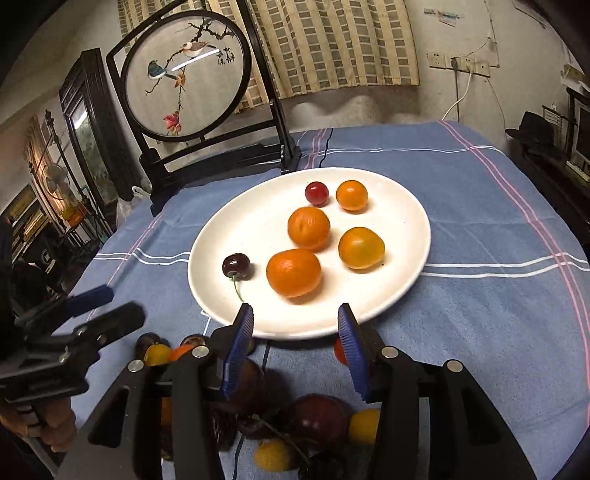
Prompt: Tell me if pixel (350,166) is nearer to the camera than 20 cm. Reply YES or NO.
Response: NO

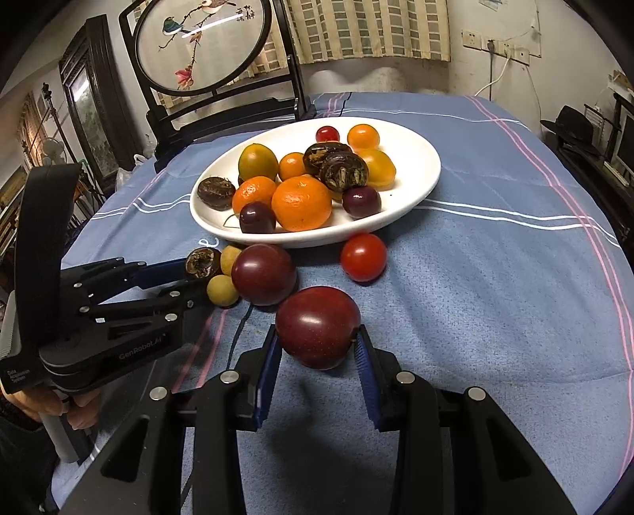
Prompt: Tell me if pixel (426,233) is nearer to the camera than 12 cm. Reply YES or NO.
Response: NO

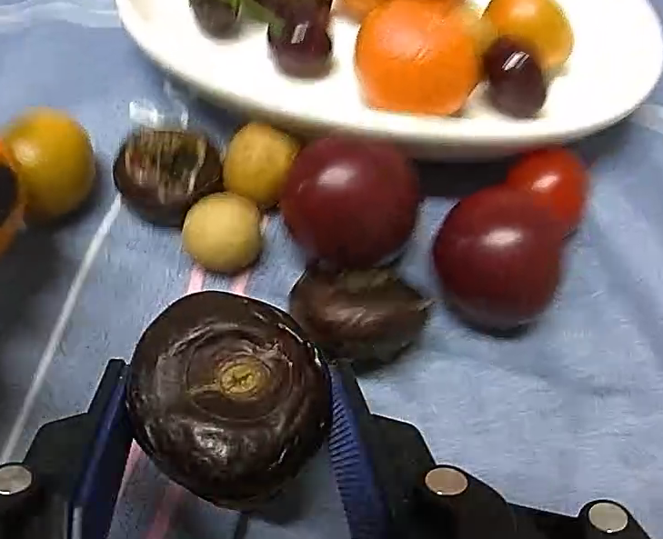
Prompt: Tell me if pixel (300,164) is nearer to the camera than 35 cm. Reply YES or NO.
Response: YES

